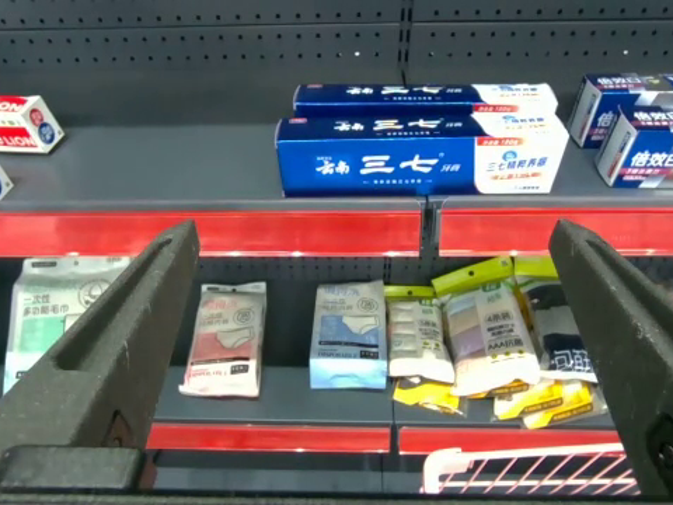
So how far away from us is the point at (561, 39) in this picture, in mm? Depth: 580 mm.
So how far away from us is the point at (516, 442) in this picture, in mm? Depth: 684 mm.
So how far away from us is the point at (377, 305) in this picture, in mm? Depth: 792 mm.
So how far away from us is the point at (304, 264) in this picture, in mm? Depth: 827 mm.
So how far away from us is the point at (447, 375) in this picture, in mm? Depth: 711 mm.
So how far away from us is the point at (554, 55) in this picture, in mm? Depth: 590 mm.
